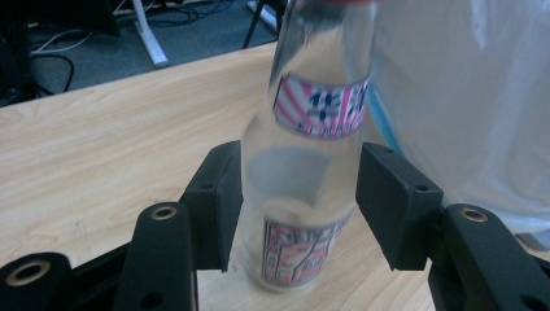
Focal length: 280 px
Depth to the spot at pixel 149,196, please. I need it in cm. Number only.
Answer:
24.9
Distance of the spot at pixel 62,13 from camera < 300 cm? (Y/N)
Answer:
Y.
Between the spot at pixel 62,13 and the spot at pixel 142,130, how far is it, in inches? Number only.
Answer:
63.9
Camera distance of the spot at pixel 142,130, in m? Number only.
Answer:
0.302
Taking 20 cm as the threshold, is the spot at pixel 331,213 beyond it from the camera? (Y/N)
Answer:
N.
